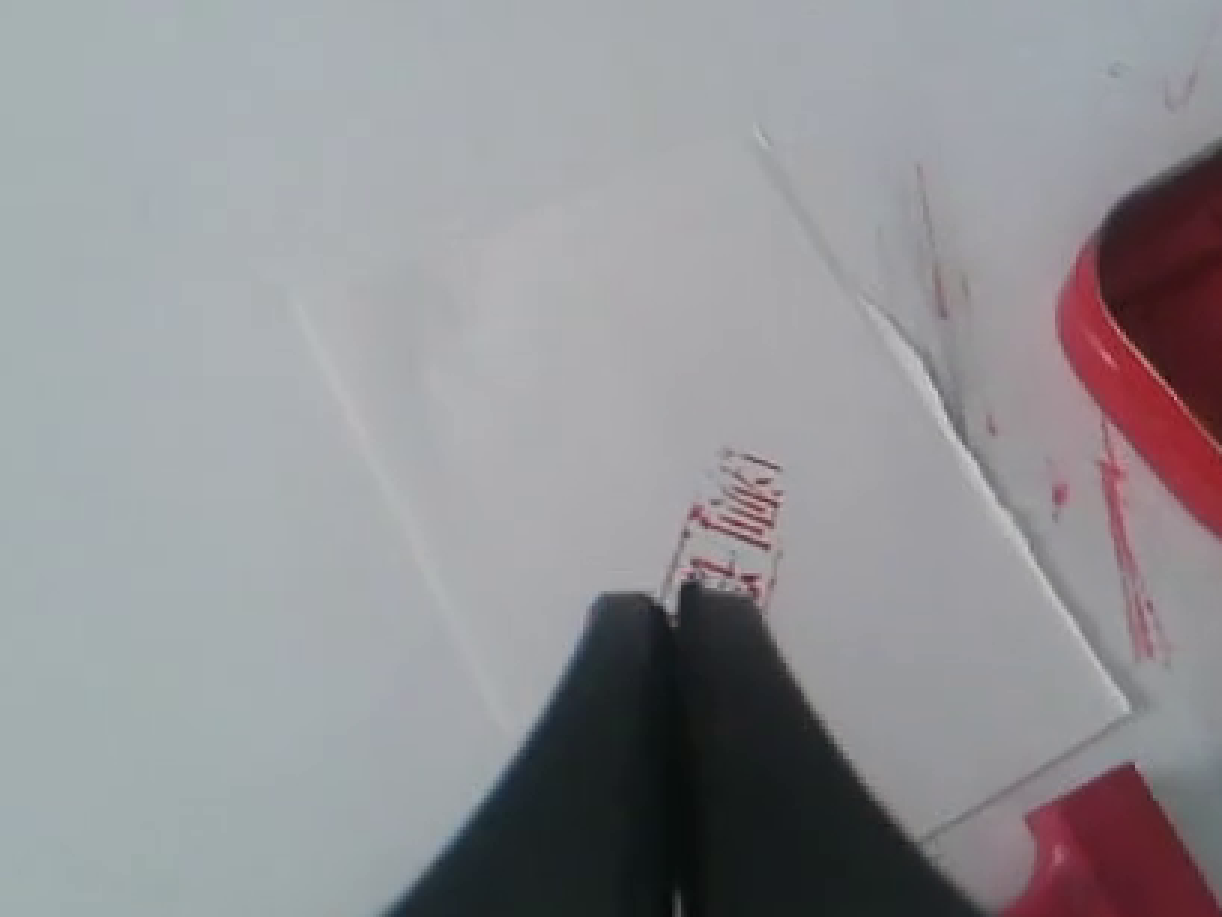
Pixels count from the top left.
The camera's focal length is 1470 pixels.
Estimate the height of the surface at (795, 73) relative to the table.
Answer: 0.0 cm
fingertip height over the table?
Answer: 13.5 cm
